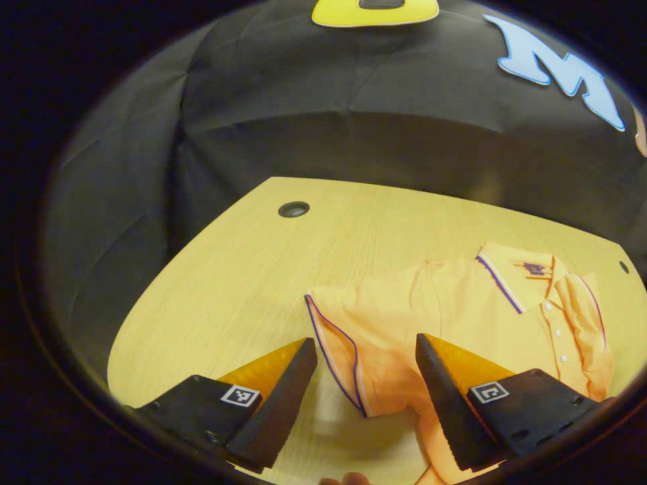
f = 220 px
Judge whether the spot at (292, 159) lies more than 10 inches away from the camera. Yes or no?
Yes.

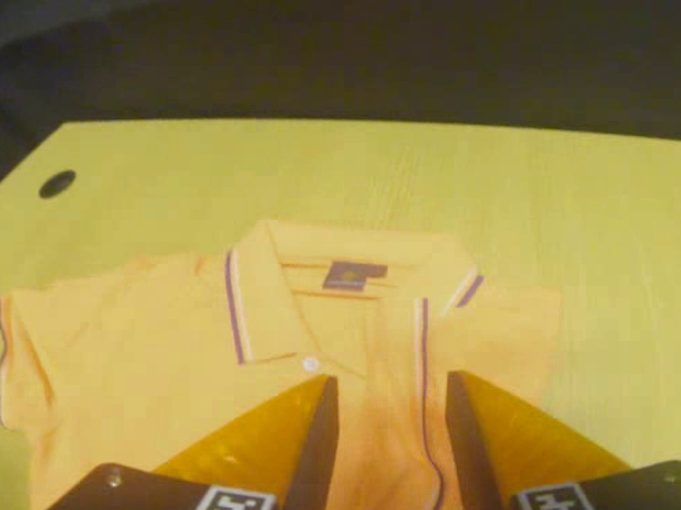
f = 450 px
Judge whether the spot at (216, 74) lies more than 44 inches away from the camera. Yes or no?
No.

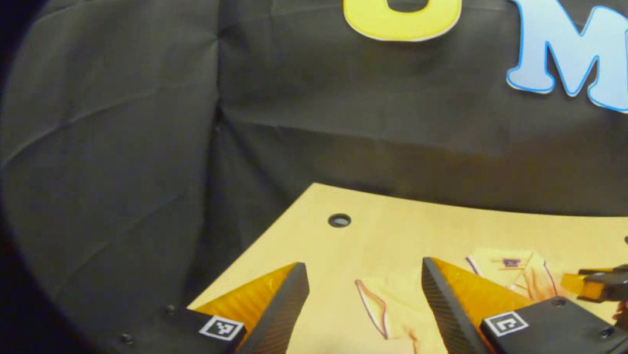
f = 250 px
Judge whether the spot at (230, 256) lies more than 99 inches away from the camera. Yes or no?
No.

